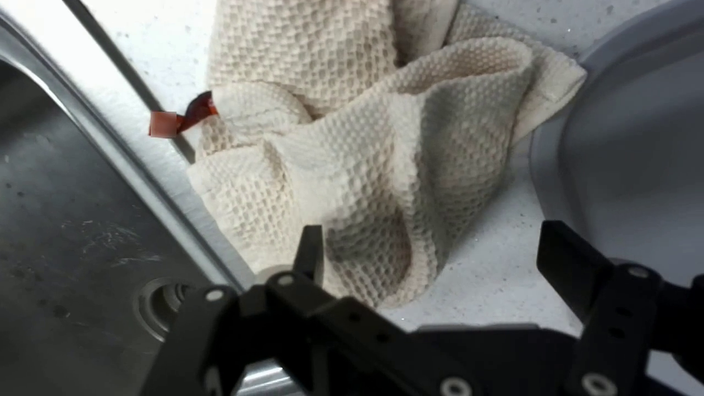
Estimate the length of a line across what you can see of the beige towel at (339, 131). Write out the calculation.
Actual size ≈ 12.9 cm
Edges: (213, 95), (499, 177)
Apparent size = √((499 − 213)² + (177 − 95)²) = 298 px
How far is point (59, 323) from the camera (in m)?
0.473
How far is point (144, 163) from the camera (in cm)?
21.8
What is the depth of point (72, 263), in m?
0.431
